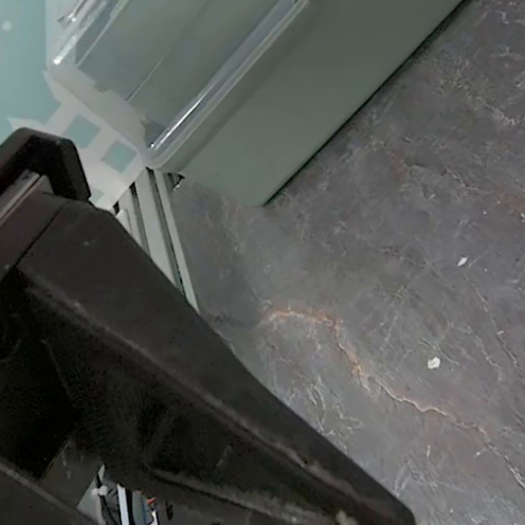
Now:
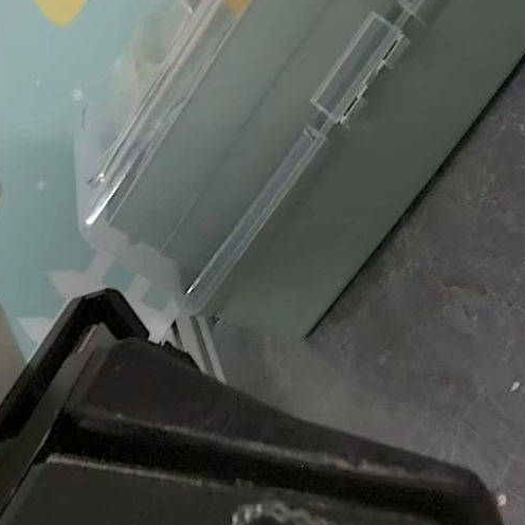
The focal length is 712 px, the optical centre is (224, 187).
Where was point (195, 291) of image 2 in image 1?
[159, 147]
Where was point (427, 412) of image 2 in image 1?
[375, 281]
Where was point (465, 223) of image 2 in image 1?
[434, 106]
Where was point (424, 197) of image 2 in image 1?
[398, 77]
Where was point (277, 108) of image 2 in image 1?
out of view
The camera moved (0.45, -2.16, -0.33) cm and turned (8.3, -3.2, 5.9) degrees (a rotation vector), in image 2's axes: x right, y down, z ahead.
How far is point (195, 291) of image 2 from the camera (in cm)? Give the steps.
In image 1: (159, 147)
Lens distortion: small, but non-square pixels can throw off triangulation
Depth ≈ 53.2 cm
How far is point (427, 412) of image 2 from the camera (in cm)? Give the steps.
In image 1: (375, 281)
Lens distortion: small, but non-square pixels can throw off triangulation
Depth ≈ 45.8 cm
